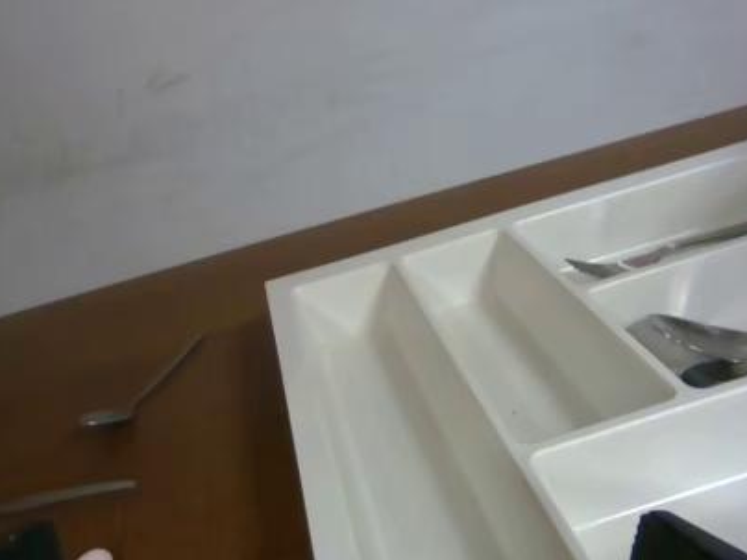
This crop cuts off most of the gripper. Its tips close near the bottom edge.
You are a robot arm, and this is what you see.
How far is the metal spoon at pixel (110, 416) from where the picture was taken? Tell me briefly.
That's 41.6 cm.
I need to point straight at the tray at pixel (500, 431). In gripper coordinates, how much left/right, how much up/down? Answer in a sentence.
The gripper should go 6.5 cm to the right and 8.2 cm down.
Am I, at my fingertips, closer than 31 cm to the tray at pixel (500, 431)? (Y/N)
Y
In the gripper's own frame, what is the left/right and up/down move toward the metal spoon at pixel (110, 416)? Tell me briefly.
You'd move 16.8 cm to the left and 16.2 cm down.
